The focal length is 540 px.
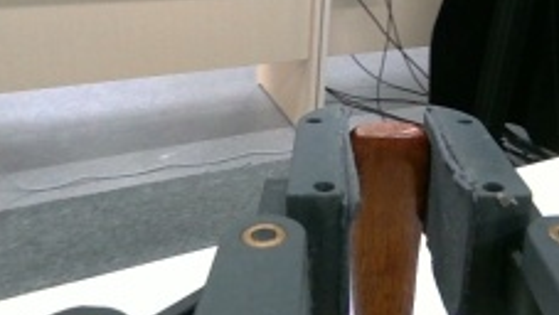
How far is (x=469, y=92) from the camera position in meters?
1.65

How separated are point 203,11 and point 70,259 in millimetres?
760

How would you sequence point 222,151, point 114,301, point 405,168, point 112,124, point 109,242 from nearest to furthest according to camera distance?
point 405,168
point 114,301
point 109,242
point 222,151
point 112,124

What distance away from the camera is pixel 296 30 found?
1726mm

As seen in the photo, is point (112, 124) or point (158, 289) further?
point (112, 124)

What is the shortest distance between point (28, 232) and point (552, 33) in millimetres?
1548

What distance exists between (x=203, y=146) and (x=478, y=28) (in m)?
1.02

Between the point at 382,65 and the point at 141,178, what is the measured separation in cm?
118.0

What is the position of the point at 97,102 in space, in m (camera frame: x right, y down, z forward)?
(-0.720, -0.227, 2.220)

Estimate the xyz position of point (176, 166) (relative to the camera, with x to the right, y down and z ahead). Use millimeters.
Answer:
(-336, 25, 1837)

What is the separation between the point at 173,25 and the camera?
61.54 inches

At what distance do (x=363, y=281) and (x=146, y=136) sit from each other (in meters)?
1.97

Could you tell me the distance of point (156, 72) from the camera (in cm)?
162.9

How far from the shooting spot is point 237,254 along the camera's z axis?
6.7cm

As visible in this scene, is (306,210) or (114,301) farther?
(114,301)

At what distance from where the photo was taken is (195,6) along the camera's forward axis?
1.55 metres

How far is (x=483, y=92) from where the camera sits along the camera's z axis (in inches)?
63.23

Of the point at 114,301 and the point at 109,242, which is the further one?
the point at 109,242

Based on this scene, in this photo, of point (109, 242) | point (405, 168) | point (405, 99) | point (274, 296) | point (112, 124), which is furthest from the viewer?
point (405, 99)

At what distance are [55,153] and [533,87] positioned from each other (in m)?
1.56

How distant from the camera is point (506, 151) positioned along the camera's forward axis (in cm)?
170.6

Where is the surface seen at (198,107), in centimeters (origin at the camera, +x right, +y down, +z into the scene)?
(-32.0, -20.8, 220.2)

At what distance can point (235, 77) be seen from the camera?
2457 mm
